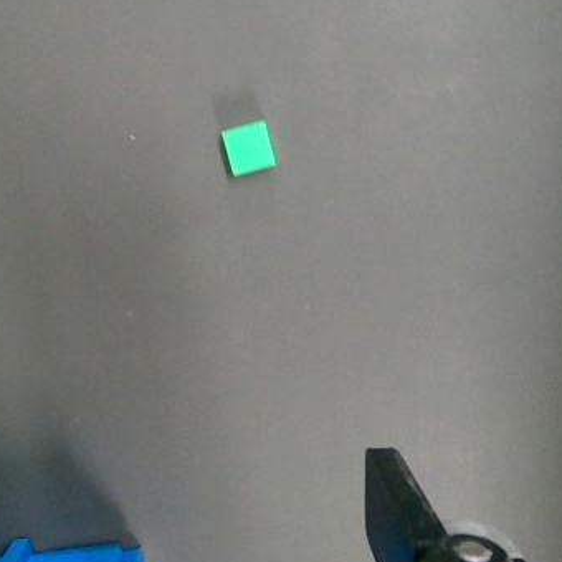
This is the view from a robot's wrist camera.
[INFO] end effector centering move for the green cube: Right by 0.03 m, then up by 0.11 m.
